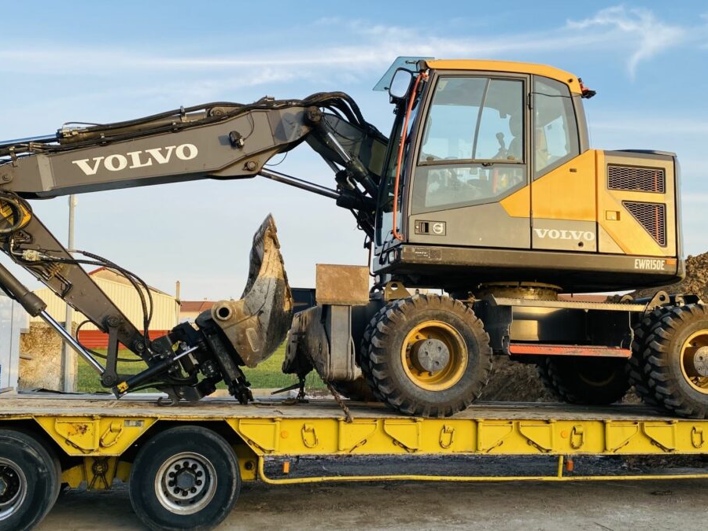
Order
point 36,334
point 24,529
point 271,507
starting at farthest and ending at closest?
1. point 36,334
2. point 271,507
3. point 24,529

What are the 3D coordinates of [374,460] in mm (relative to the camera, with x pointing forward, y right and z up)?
(11108, 287, -2783)

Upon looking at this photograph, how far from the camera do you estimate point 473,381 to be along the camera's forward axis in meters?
7.86

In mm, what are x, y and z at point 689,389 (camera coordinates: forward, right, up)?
(8404, 3631, -1345)

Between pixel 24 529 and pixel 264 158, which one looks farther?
pixel 264 158

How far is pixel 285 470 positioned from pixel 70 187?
3.66 m

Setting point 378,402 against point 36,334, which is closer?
point 378,402

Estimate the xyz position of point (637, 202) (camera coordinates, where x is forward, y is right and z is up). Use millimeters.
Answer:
(8587, 3135, 696)

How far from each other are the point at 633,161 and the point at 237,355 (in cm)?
482

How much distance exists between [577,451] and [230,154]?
477 cm

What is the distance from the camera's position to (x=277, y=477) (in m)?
9.34

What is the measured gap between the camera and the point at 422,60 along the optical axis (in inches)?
326

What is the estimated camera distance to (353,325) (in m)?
8.55

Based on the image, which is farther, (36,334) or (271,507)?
(36,334)

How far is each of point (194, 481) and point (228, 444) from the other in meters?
0.44

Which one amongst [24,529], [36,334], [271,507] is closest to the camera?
[24,529]

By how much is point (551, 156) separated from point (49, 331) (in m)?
17.5

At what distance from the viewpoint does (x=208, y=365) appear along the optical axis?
8.39 m

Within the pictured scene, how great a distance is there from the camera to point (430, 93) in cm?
820

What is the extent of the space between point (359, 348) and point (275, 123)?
269 cm

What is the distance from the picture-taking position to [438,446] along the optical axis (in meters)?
7.54

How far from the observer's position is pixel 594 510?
8263 millimetres

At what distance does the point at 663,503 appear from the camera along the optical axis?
871cm
